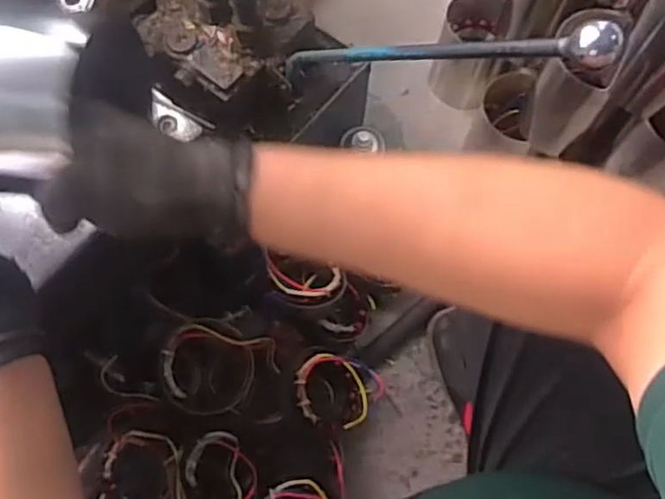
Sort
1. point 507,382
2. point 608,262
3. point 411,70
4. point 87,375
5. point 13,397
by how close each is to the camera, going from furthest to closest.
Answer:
point 411,70
point 87,375
point 507,382
point 13,397
point 608,262

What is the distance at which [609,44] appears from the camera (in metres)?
0.373

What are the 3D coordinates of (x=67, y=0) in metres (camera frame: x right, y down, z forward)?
(-0.239, -0.225, 0.579)

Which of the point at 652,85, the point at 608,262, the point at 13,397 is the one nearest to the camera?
the point at 608,262

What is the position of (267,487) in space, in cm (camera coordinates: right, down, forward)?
(-8.3, 30.2, 82.6)

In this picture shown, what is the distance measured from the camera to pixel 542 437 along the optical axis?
53.8cm

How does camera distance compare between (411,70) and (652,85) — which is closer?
(652,85)

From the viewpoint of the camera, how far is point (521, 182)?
0.340 m

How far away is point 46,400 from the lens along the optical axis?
0.433 metres

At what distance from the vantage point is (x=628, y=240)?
1.089 feet

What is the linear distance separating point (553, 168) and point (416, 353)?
670 millimetres

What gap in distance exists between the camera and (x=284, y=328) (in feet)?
3.020

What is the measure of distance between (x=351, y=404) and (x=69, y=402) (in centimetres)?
38.4

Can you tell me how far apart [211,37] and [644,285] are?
0.575 m

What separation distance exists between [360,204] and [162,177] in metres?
0.109

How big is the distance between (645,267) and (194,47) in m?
0.572

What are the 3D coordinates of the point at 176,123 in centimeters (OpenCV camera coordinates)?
(-14.8, -12.0, 61.6)

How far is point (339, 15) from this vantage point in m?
1.215

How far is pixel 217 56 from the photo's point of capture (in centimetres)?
74.0

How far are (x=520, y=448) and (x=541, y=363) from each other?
0.081 m

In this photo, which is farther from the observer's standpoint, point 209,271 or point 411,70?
point 411,70

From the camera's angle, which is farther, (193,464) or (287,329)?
(287,329)

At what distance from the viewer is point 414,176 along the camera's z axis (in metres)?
0.351
